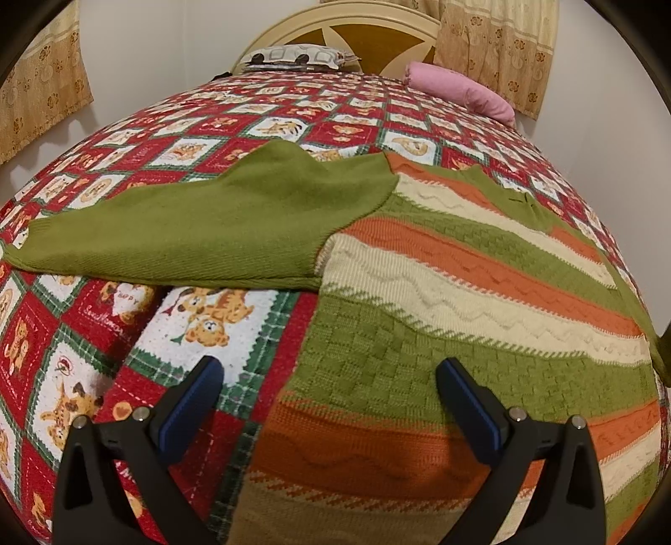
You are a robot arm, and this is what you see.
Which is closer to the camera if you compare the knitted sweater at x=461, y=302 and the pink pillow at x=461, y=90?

the knitted sweater

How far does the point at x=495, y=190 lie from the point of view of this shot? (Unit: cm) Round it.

24 centimeters

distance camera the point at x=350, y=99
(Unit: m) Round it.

0.48 meters

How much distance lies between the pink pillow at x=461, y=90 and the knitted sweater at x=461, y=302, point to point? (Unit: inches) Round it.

46 inches

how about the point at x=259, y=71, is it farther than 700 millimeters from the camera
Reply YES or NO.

YES

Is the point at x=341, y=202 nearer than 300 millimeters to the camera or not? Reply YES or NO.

YES

